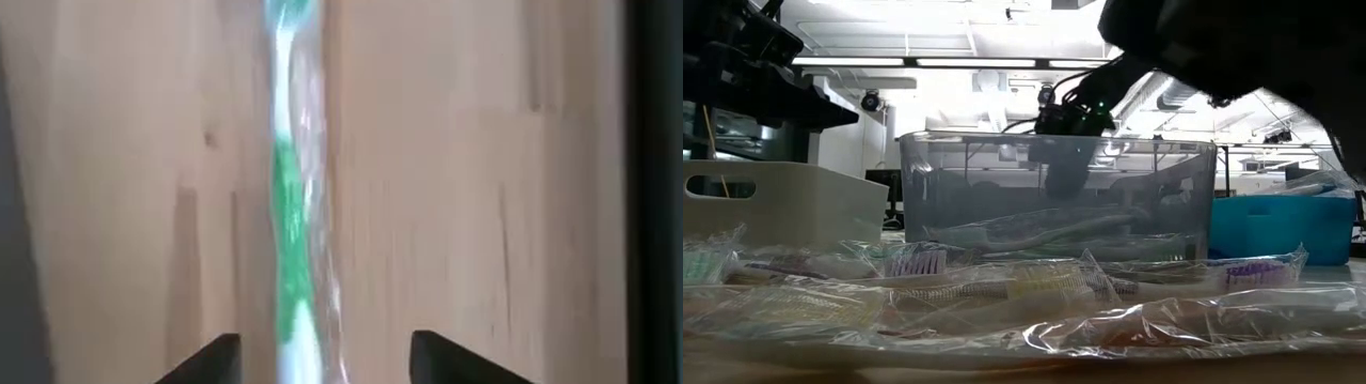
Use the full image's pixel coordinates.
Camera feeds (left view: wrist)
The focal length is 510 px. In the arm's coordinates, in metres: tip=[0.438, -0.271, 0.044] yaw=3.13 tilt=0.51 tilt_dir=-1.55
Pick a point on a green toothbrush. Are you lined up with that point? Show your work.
Green toothbrush: pixel (296, 295)
Going straight down, the gripper lands at: (322, 347)
Gap right in the picture ~ -0.008 m
Gap up in the picture ~ 0.017 m
Picture right, in the arm's axes = (cos(yaw), sin(yaw)) = (cos(3.13), sin(3.13)) = (-1.000, 0.012)
Picture up, in the arm's axes = (-sin(yaw), cos(yaw)) = (-0.012, -1.000)
Move = gap right * picture right + gap up * picture up = -0.008 * (-1.000, 0.012) + 0.017 * (-0.012, -1.000) = (0.008, -0.017) m
New position = tip + move = (0.438, -0.271) + (0.008, -0.017) = (0.446, -0.288) m
Distance to move = sqrt(0.008**2 + (-0.017)**2) = 0.019 m
Lined up (within 0.02 m)? 0.019 < 0.02, so yes
